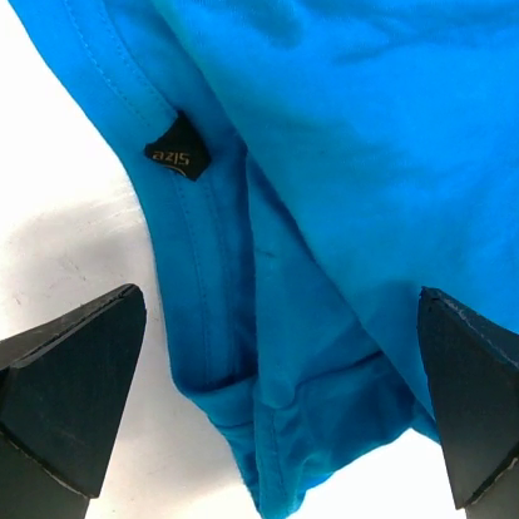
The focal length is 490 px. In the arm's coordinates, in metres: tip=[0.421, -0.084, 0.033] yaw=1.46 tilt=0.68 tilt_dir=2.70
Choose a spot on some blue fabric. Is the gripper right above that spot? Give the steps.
Blue fabric: at (463, 115)
Going straight down, the gripper lands at: (276, 294)
Error right in the picture ≈ 0.057 m
Error up in the picture ≈ 0.054 m
Picture right, in the arm's axes = (cos(yaw), sin(yaw)) = (cos(1.46), sin(1.46)) = (0.111, 0.994)
Picture up, in the arm's axes = (-sin(yaw), cos(yaw)) = (-0.994, 0.111)
Move = error right * picture right + error up * picture up = 0.057 * (0.111, 0.994) + 0.054 * (-0.994, 0.111) = (-0.047, 0.063) m
Target = tip + move = (0.421, -0.084) + (-0.047, 0.063) = (0.374, -0.021) m
Length of the move = sqrt((-0.047)^2 + 0.063^2) = 0.079 m
Lined up (within 0.02 m)? 0.079 >= 0.02, so no
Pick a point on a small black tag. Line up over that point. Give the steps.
Small black tag: at (182, 151)
Going straight down, the gripper lands at: (276, 294)
Error right in the picture ≈ -0.026 m
Error up in the picture ≈ 0.043 m
Picture right, in the arm's axes = (cos(yaw), sin(yaw)) = (cos(1.46), sin(1.46)) = (0.111, 0.994)
Picture up, in the arm's axes = (-sin(yaw), cos(yaw)) = (-0.994, 0.111)
Move = error right * picture right + error up * picture up = -0.026 * (0.111, 0.994) + 0.043 * (-0.994, 0.111) = (-0.046, -0.021) m
Target = tip + move = (0.421, -0.084) + (-0.046, -0.021) = (0.375, -0.105) m
Length of the move = sqrt((-0.046)^2 + (-0.021)^2) = 0.051 m
Lined up before moving (within 0.02 m)? 0.051 >= 0.02, so no
